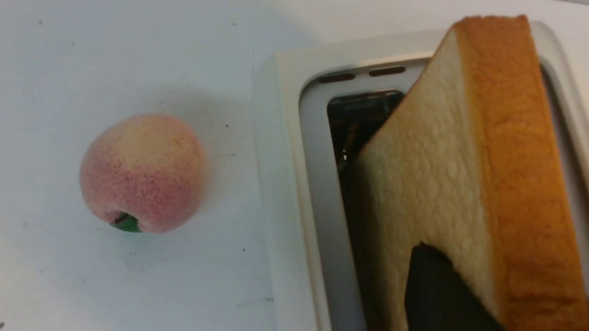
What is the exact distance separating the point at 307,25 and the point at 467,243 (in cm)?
33.7

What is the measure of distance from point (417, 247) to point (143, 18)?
0.34m

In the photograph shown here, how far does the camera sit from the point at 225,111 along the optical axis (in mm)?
351

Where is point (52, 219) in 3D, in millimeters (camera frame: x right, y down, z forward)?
(-182, 36, 311)

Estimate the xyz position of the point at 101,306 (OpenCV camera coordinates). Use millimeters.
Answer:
(-138, 95, 293)

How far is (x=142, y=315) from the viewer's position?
0.29 m

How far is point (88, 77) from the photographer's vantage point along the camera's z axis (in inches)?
13.63

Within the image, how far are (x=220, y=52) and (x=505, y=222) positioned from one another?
33.0cm

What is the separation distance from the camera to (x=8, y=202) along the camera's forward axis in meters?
0.31

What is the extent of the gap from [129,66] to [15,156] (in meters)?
0.11

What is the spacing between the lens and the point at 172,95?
0.35m

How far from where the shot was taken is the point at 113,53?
1.165ft

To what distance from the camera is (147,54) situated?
0.36m

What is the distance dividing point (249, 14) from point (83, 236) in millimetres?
235

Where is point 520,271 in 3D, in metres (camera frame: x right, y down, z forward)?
(0.039, 0.018, 0.074)

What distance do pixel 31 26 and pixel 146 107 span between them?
12.3 cm

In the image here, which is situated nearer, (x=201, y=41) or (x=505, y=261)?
(x=505, y=261)

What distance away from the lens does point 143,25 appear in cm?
36.5

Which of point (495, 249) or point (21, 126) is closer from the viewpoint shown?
point (495, 249)

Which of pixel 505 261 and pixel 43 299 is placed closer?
pixel 505 261

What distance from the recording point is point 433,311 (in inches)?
3.42
